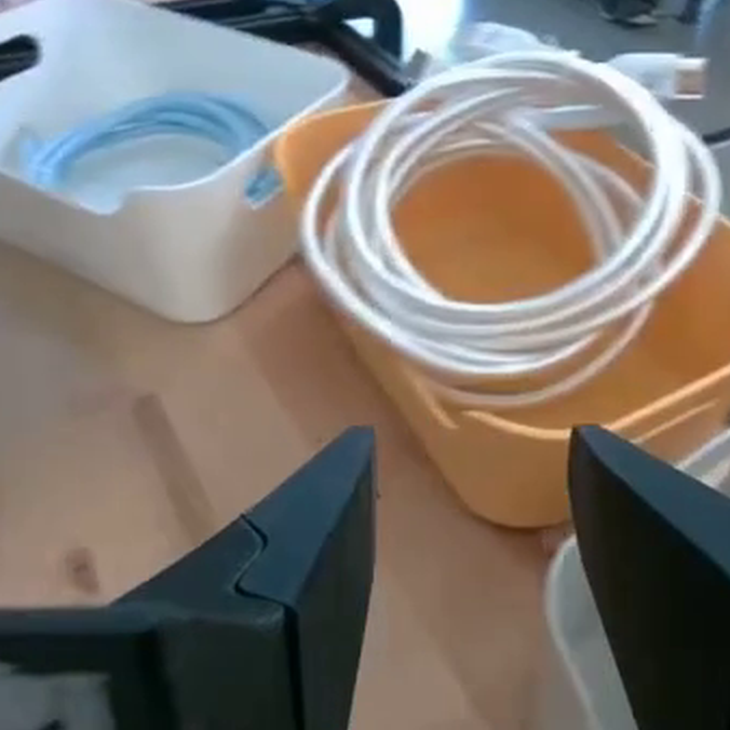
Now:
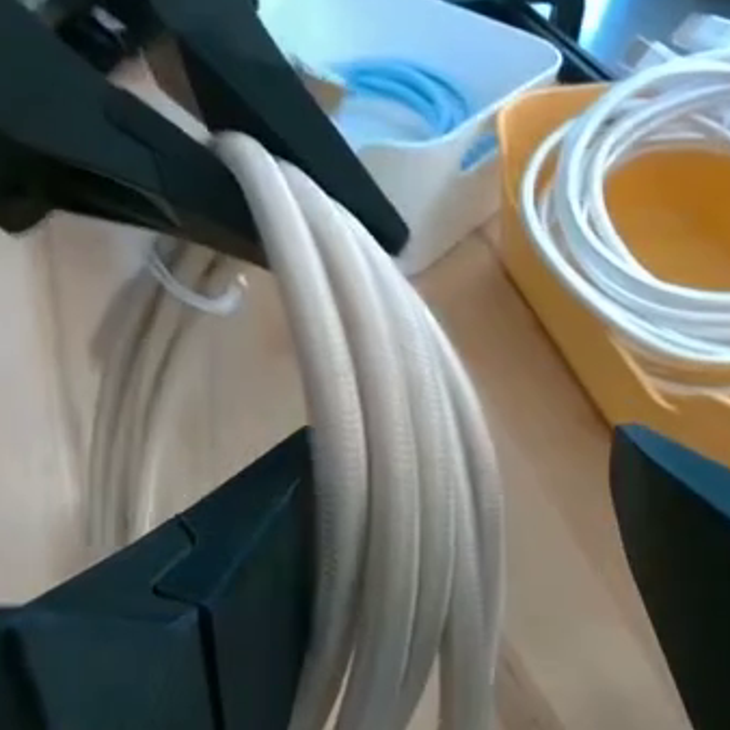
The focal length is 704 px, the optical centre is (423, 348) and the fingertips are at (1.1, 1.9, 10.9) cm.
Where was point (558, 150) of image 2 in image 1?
[340, 173]
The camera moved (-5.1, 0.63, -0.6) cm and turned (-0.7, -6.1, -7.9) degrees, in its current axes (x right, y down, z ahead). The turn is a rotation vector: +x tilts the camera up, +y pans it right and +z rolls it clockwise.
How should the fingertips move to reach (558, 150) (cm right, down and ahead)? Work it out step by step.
Match in image 1: (340, 173)
Lens distortion: small
Corrected for the turn = (340, 173) rotated by (0.7, 6.1, 7.9) degrees = (440, 160)
Parallax in x = 440 - 558 = -118 px
Pixels from centre = 440 - 423 = 17 px
Depth = (focal length × move right - pixels from centre × move ahead) / parallax = (704 × (-5.1) - 17 × (-0.6)) / (-118) = (-3590.4 - (-10.2)) / (-118) = -3580.2 / (-118) = 30.3 cm
Right of the camera = (x - centre x) × depth / focal length = (558 - 423) × 30.3 / 704 = 5.8 cm
Down from the camera = (y - centre y) × depth / focal length = (150 - 348) × 30.3 / 704 = -8.5 cm
From the fingertips = (right, down, depth) - fingertips = (5.8, -8.5, 30.3) - (1.1, 1.9, 10.9) = (4.7, -10.4, 19.4) cm
Between the fingers? no
